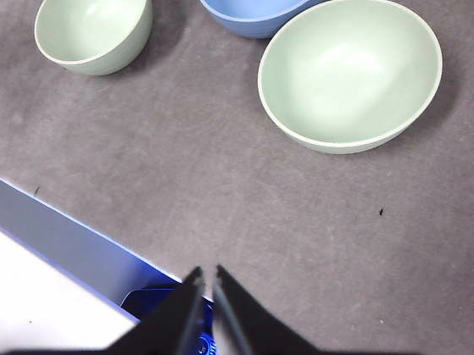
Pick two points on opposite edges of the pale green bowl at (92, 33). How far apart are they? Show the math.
Real span ~ 12.2 cm
Opposite edges: (35, 38), (148, 38)
Apparent span = 148 - 35 = 113 px
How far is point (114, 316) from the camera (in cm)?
35.2
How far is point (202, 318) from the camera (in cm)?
11.7
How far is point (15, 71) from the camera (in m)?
0.485
